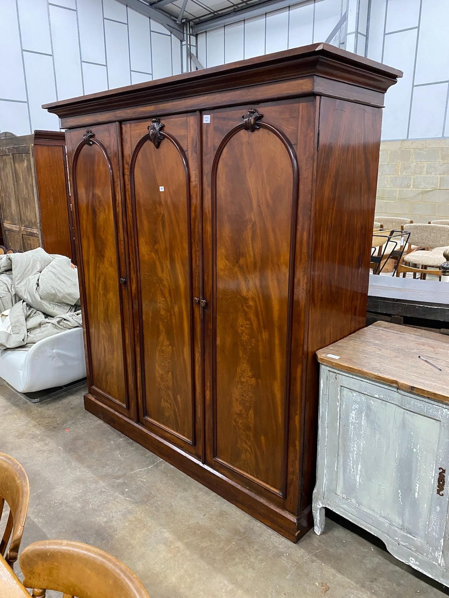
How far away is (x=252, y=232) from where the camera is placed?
185 centimetres

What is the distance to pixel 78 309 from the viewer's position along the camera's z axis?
3.55 m

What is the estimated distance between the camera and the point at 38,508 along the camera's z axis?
2201 mm

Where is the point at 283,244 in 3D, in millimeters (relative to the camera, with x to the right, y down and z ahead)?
(231, -214, 1756)

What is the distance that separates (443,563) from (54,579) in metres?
1.35

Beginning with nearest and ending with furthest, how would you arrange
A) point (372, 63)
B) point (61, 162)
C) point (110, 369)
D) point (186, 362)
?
point (372, 63) < point (186, 362) < point (110, 369) < point (61, 162)

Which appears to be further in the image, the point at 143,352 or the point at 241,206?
the point at 143,352

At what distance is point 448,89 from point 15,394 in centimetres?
636

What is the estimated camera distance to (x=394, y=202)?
7.02m

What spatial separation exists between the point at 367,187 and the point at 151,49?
7385 mm

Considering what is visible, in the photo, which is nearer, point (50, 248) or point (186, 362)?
point (186, 362)

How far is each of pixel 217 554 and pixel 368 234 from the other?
1568 mm

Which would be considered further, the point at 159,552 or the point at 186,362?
the point at 186,362

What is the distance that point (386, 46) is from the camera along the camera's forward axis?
6.39 meters

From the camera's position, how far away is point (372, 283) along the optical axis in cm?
258

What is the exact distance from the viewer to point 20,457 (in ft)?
8.57

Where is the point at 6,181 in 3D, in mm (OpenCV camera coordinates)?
(-2815, -1521, 5766)

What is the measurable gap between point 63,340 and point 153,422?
3.38ft

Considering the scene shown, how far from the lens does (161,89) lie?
201 cm

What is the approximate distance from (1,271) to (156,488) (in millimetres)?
2320

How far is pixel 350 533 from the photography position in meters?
2.03

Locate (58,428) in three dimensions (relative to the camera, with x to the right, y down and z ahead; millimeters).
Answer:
(-1081, 844, 2916)

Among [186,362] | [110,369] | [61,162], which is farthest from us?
[61,162]
